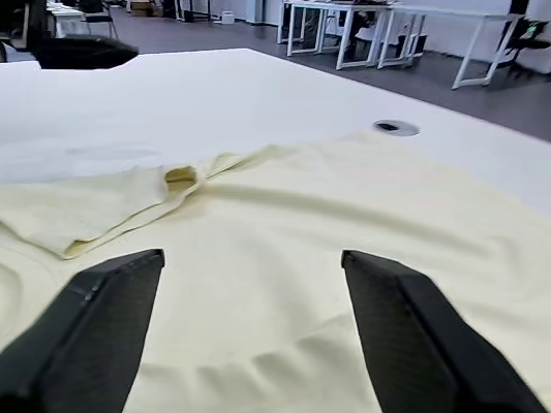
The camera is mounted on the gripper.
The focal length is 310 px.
(1) What is the distance between the camera and the surface at [235, 181]? No need to be exact.
Solution: around 29 centimetres
(2) I want the depth gap: how far behind the surface at [427, 311] is the surface at [270, 369]? No need to be exact.
Solution: around 8 centimetres
(3) Order the surface at [315, 345] and the surface at [207, 294] by distance to the camera: which is closest?
Solution: the surface at [315, 345]
(4) Range to the surface at [536, 219]? No need to be exact.
Solution: around 28 centimetres
(5) What's the depth to the surface at [472, 214]? No need to be exact.
Solution: around 28 centimetres
(6) What is the true 3D distance from the surface at [427, 311] to the surface at [472, 214]? No need to be exact.
Solution: around 25 centimetres
